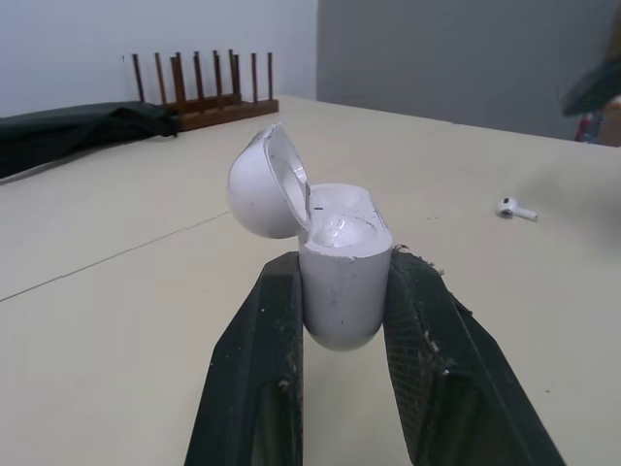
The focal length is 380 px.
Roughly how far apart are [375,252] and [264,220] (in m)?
0.024

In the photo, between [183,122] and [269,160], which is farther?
[183,122]

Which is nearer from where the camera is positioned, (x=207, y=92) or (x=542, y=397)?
(x=542, y=397)

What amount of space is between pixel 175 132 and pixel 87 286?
365 mm

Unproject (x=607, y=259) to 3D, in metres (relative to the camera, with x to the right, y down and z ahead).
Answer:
(0.197, 0.017, 0.243)

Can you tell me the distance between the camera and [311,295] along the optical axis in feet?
0.275

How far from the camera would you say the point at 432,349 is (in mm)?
62

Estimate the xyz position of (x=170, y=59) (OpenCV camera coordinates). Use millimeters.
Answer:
(-222, -277, 597)

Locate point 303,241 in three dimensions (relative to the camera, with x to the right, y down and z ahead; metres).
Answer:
(-0.001, 0.002, 0.083)

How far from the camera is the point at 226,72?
71.5cm

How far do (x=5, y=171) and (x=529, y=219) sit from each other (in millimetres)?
516

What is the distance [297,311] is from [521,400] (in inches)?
1.58

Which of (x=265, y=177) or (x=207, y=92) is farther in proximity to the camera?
(x=207, y=92)

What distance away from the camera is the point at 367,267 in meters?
0.077

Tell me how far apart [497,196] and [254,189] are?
31.4 centimetres

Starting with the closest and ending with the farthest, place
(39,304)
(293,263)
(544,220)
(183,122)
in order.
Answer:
(293,263)
(39,304)
(544,220)
(183,122)

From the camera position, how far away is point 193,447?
0.172 ft

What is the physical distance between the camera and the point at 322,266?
0.258 ft

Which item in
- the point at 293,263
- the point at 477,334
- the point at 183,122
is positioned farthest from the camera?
the point at 183,122

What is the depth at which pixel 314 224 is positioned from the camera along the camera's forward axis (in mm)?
82

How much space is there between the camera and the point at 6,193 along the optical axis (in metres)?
0.367

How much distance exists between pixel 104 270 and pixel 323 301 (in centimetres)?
20.9

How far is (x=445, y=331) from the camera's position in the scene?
0.064 m
